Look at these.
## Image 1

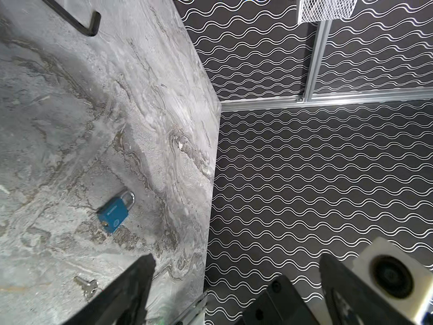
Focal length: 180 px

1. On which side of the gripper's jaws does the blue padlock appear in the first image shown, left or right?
left
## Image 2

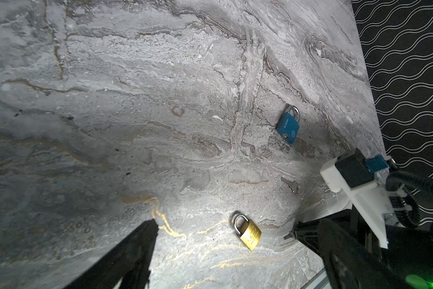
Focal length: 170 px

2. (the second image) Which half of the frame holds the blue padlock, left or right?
right
